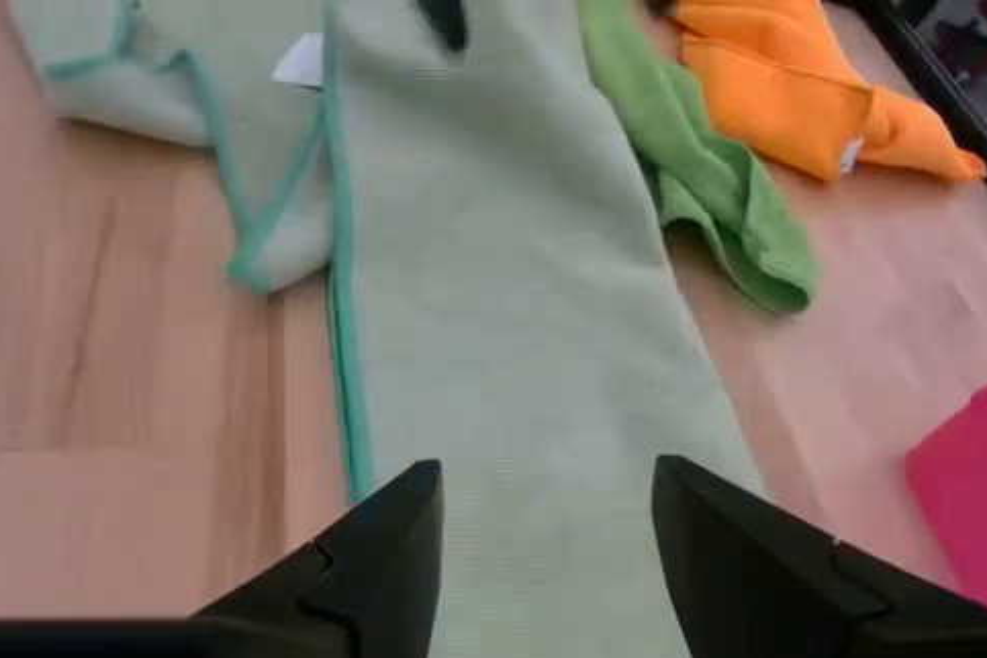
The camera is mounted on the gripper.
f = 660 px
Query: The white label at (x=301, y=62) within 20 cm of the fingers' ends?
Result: no
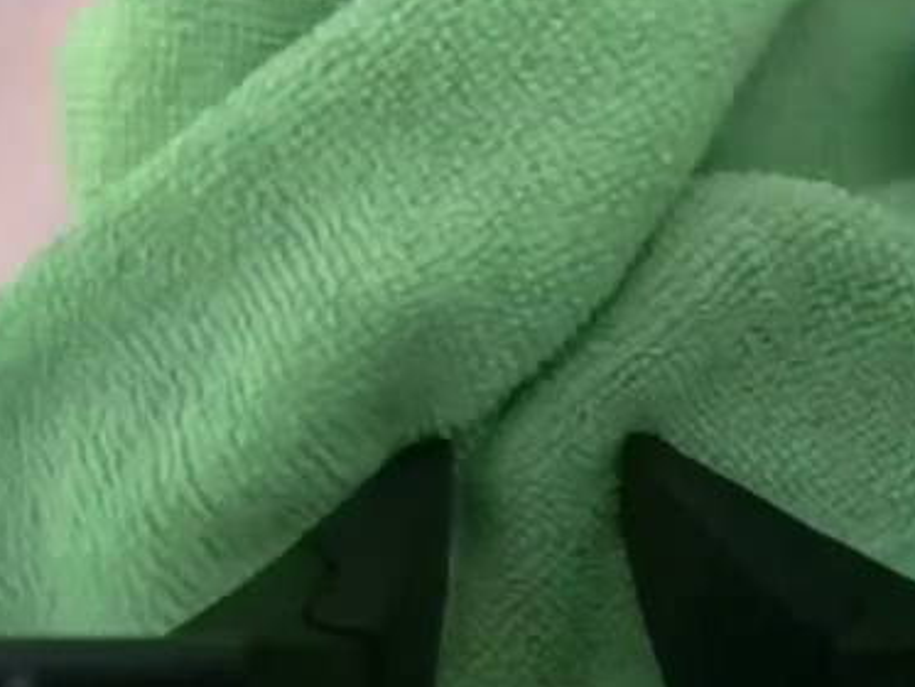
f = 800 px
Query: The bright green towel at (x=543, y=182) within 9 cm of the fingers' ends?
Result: yes
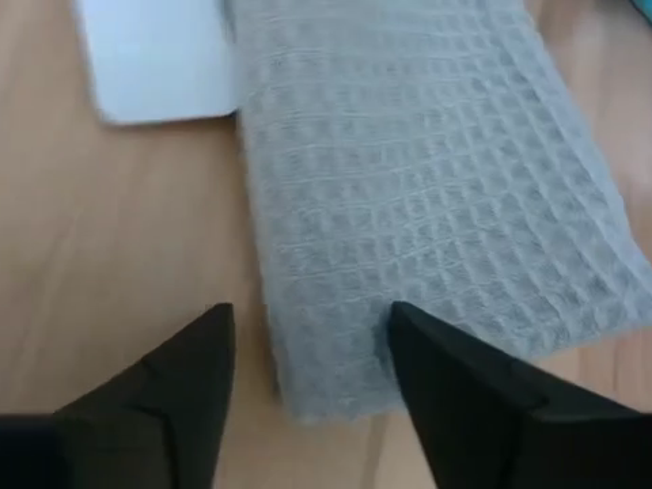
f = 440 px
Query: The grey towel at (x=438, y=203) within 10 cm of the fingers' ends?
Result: yes
